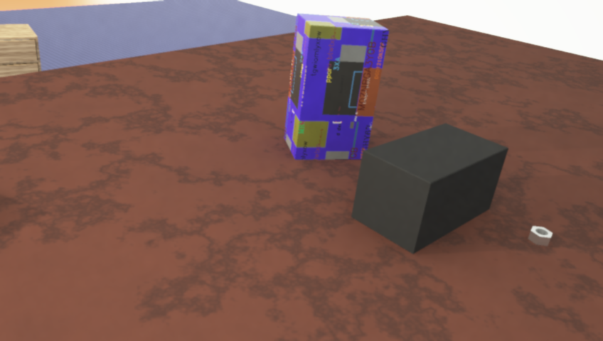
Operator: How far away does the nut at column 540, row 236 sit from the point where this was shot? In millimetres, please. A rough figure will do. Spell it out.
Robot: five hundred twenty-one millimetres
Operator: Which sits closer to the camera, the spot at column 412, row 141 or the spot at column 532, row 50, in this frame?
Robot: the spot at column 412, row 141
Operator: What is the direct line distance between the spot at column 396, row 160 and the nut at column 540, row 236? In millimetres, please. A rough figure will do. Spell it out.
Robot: one hundred seventy millimetres
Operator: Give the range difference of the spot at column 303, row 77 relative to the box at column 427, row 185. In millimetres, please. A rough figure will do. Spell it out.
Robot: one hundred forty-two millimetres
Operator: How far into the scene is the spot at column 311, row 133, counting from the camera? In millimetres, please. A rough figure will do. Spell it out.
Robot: six hundred twenty-seven millimetres
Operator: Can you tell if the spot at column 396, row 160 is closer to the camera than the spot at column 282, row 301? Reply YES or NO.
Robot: NO
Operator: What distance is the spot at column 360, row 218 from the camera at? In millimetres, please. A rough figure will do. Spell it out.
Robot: five hundred twenty-four millimetres
